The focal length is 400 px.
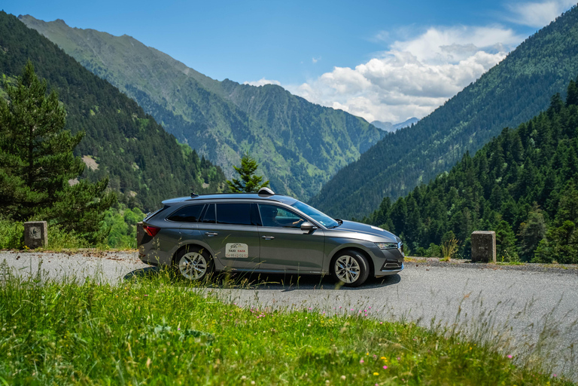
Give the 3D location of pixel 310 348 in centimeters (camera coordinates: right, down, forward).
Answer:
(19, 138, 357)

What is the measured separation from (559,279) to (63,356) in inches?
331

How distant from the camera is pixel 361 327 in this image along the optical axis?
14.2 ft

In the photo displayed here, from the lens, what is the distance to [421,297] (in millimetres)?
6555

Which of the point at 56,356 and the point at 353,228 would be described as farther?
the point at 353,228

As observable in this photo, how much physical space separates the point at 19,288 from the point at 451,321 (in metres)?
5.41

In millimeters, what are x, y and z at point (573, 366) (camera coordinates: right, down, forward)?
(2806, 1706, 3961)

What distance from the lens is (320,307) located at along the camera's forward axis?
582 cm

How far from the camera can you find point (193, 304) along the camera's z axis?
493cm

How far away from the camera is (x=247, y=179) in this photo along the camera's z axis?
36375 millimetres

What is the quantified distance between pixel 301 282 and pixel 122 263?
15.5 ft

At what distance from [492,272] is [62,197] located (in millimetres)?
20540

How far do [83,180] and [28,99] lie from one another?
16.9 ft

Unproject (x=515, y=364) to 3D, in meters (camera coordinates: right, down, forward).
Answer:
(2.09, 1.58, 3.69)

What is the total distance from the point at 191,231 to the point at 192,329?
12.4 feet

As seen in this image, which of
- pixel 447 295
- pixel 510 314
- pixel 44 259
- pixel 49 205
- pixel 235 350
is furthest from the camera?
pixel 49 205

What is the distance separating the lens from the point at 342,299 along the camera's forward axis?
636 centimetres

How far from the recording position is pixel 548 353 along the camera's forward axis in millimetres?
3330

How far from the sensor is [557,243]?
2349 inches

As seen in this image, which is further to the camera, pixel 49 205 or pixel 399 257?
pixel 49 205

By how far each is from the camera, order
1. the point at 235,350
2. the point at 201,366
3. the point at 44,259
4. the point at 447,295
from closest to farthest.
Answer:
the point at 201,366
the point at 235,350
the point at 447,295
the point at 44,259

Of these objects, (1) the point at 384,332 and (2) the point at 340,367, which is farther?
(1) the point at 384,332

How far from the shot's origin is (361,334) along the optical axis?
13.4ft
